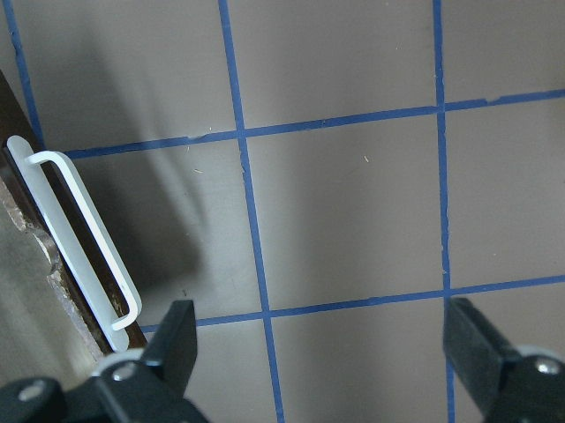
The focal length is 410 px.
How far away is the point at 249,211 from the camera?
50.7 cm

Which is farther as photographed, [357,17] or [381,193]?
[381,193]

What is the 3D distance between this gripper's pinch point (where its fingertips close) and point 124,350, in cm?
27.6

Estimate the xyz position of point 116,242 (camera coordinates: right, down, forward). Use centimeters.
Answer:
(-21.4, 4.1, 51.3)

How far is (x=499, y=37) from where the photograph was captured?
0.466 meters

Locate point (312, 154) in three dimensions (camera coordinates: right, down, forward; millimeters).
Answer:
(28, -66, 493)

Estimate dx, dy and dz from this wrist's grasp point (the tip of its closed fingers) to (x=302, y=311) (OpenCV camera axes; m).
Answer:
(0.005, 0.094, 0.380)

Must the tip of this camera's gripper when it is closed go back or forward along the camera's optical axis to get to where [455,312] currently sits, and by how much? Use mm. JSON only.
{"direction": "back", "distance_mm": 24}

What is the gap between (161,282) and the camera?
526 millimetres

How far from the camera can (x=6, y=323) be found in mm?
397

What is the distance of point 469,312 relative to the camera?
0.132 meters

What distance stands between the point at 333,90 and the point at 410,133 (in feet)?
0.343

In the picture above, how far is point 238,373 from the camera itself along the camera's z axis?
0.558 m

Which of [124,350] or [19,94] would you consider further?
[19,94]

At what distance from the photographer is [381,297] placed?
1.760ft

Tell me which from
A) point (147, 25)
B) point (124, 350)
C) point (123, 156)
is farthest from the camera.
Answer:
point (123, 156)

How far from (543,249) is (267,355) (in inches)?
15.06

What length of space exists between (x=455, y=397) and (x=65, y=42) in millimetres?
665

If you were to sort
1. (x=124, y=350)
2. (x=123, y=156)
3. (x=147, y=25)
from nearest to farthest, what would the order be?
1. (x=124, y=350)
2. (x=147, y=25)
3. (x=123, y=156)

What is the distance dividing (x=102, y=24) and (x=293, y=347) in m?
0.453

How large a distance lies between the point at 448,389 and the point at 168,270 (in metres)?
0.413

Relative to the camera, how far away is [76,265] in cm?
34.6

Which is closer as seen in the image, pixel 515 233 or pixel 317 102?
pixel 317 102

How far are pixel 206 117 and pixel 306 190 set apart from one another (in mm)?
146

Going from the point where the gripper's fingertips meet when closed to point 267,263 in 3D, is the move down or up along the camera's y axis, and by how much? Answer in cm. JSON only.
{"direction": "down", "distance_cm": 3.0}

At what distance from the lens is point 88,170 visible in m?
0.492

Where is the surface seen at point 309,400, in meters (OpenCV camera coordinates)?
(0.027, 0.264, 0.570)
